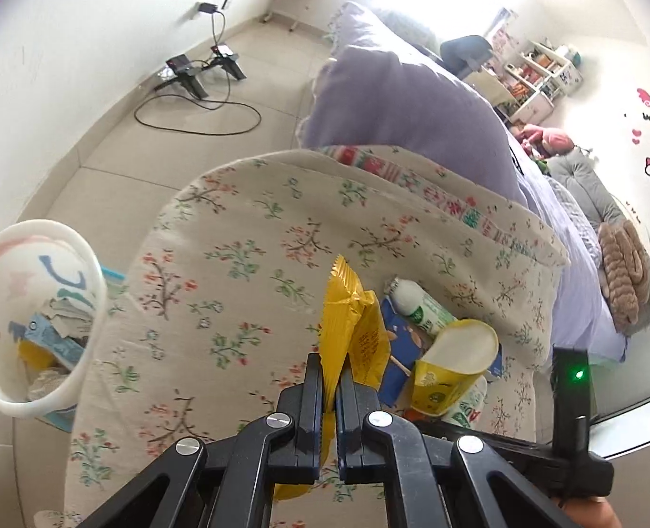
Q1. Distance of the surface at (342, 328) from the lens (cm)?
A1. 9.9

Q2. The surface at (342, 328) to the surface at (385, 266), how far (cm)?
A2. 25.7

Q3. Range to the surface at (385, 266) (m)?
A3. 0.347

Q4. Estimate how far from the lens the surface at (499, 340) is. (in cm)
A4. 37.9

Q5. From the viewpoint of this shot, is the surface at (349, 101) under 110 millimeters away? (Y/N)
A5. N

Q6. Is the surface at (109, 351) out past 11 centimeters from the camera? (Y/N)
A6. Y

